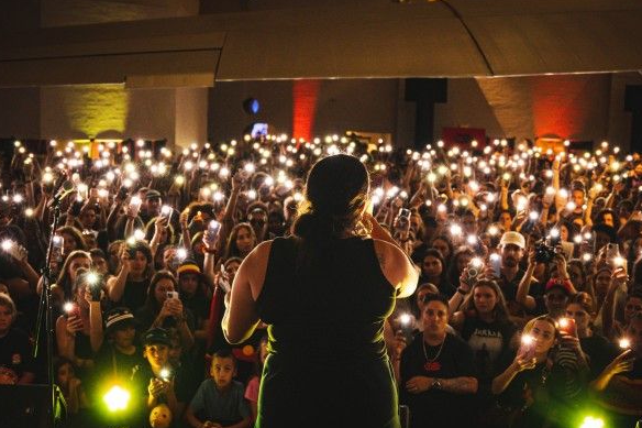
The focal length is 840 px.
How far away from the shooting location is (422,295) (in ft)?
21.6

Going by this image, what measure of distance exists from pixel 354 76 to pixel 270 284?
1.60 m

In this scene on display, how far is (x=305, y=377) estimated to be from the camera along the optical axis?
8.11ft

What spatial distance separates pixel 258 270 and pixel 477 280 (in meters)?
4.31

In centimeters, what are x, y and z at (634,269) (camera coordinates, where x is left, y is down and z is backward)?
(-284, 50, -764)

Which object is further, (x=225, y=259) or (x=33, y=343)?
(x=225, y=259)

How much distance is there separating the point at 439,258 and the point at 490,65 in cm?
441

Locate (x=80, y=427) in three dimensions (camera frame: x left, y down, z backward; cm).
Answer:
(165, 146, -580)

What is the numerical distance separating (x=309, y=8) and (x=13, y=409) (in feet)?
9.01

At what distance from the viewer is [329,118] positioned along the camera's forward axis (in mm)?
33716

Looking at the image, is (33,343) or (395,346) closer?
(395,346)

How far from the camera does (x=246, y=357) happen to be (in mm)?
5854

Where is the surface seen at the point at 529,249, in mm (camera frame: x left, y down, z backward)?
(-2225, 376, -9018)

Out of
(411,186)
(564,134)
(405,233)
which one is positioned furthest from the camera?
(564,134)

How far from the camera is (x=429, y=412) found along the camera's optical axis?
533 cm

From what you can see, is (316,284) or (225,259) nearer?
(316,284)

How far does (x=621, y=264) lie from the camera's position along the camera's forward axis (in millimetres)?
7154

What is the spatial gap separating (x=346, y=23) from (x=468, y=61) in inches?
34.3

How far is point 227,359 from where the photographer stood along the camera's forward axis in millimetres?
5530

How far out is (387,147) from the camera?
2570 centimetres

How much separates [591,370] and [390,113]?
29089 mm

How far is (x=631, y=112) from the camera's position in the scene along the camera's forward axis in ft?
100

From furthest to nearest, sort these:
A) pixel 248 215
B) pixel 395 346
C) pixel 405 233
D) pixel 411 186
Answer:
pixel 411 186
pixel 248 215
pixel 405 233
pixel 395 346
